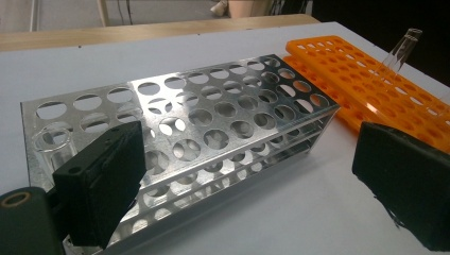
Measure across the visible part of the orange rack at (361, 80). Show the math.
Physical span ≈ 9.3 cm
Opposite edges: (349, 127), (386, 69)
Span in the image = √((386 − 349)² + (127 − 69)²) = 69 px
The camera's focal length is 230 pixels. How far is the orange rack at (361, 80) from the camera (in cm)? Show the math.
Distance = focal length × physical span ÷ span in the image = 230 × 9.3 ÷ 69 = 31.0 cm
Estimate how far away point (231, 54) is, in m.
0.40
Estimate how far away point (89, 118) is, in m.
0.16
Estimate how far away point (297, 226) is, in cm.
20.8
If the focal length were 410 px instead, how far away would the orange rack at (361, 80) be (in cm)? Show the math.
Distance = focal length × physical span ÷ span in the image = 410 × 9.3 ÷ 69 = 55.3 cm
